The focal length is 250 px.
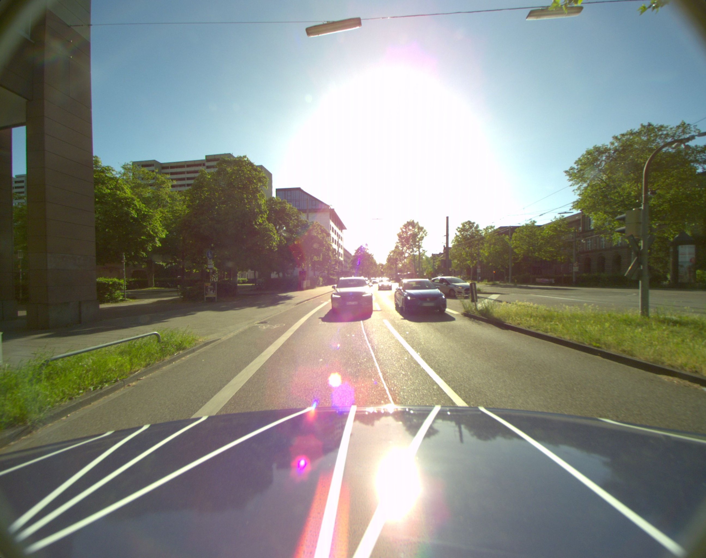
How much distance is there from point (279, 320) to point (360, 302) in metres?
3.75

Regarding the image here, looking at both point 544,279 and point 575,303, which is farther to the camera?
point 544,279

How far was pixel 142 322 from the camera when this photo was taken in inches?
368

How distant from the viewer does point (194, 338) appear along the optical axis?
6.95m

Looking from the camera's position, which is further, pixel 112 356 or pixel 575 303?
pixel 575 303

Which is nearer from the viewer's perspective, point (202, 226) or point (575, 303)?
point (575, 303)

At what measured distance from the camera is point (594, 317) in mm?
7454

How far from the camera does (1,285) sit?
8909 millimetres

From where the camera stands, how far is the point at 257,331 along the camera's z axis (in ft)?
27.8

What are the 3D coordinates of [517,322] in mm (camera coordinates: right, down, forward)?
(4714, 1180, 7153)

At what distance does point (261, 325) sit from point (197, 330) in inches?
85.0

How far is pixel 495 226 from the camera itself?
201 feet

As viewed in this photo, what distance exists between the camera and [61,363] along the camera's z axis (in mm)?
4355

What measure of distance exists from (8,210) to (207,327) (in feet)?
27.7

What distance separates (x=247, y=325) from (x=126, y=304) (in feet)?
40.6

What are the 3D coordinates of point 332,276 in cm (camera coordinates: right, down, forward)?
(-534, -133, 6041)

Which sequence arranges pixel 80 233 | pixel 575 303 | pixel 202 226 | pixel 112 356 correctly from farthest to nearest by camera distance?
pixel 202 226
pixel 575 303
pixel 80 233
pixel 112 356

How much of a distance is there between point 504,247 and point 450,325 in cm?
5414

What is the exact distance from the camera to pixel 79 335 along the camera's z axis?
23.5ft

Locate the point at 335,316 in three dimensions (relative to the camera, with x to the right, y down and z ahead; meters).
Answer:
(-0.84, 1.57, 11.14)

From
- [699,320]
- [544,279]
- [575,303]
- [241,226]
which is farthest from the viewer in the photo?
[544,279]

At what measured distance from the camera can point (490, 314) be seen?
824 centimetres

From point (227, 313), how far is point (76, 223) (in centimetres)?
612
